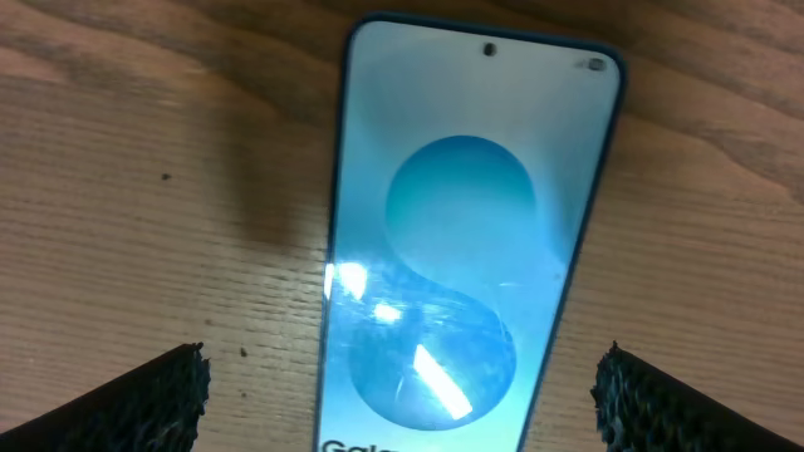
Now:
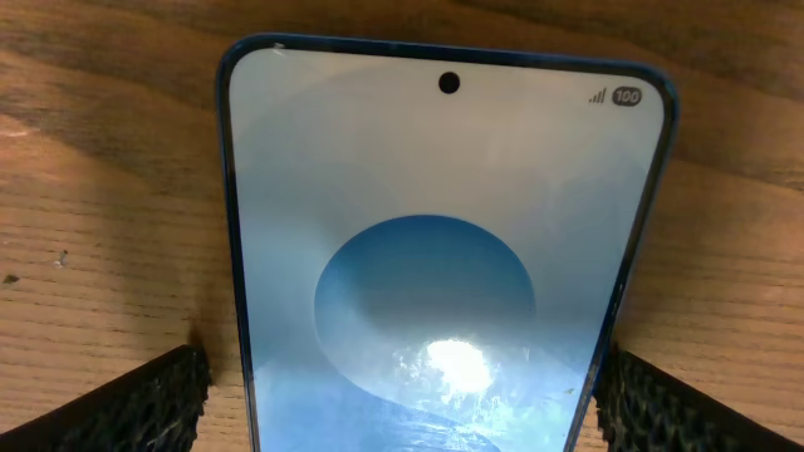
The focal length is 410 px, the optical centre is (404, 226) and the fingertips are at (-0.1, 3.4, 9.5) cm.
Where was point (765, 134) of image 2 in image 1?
[685, 102]
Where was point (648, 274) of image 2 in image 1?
[612, 197]
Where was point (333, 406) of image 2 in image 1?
[385, 283]
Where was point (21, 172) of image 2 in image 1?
[195, 99]
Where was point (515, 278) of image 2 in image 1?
[521, 183]
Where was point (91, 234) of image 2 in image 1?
[233, 147]
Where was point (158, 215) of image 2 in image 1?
[283, 136]
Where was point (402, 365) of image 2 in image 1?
[438, 251]
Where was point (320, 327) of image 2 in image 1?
[387, 216]
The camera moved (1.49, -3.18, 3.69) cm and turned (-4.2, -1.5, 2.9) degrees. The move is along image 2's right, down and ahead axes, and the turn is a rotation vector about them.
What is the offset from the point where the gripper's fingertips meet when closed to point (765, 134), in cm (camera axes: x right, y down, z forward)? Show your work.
In image 1: (685, 102)
Lens distortion: small
Without the rotation = (685, 102) rotated by (4.2, 1.5, -2.9) degrees = (701, 51)
Disparity in y = 51 - 134 = -83 px
Pixels from centre = 51 - 226 = -175 px
Depth = (focal length * move down - pixels from centre * move ahead) / disparity = (410 * (-3.18) - (-175) * 3.69) / (-83) = (-1303.8 - (-645.75)) / (-83) = -658.05 / (-83) = 7.9 cm
Right of the camera = (x - centre x) * depth / focal length = (765 - 404) * 7.9 / 410 = 7.0 cm
Down from the camera = (y - centre y) * depth / focal length = (134 - 226) * 7.9 / 410 = -1.8 cm
From the fingertips = (right, down, depth) - fingertips = (7.0, -1.8, 7.9) - (-0.1, 3.4, 9.5) = (7.1, -5.2, -1.6) cm
If I closed now, would that point be between the fingertips? no
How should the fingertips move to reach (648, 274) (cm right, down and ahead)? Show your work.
In image 1: (612, 197)
Lens distortion: small
Without the rotation = (612, 197) rotated by (4.2, 1.5, -2.9) degrees = (625, 155)
Disparity in y = 155 - 274 = -119 px
Pixels from centre = 155 - 226 = -71 px
Depth = (focal length * move down - pixels from centre * move ahead) / disparity = (410 * (-3.18) - (-71) * 3.69) / (-119) = (-1303.8 - (-261.99)) / (-119) = -1041.81 / (-119) = 8.8 cm
Right of the camera = (x - centre x) * depth / focal length = (648 - 404) * 8.8 / 410 = 5.2 cm
Down from the camera = (y - centre y) * depth / focal length = (274 - 226) * 8.8 / 410 = 1.0 cm
From the fingertips = (right, down, depth) - fingertips = (5.2, 1.0, 8.8) - (-0.1, 3.4, 9.5) = (5.3, -2.4, -0.7) cm
If I closed now, would that point be between the fingertips? no
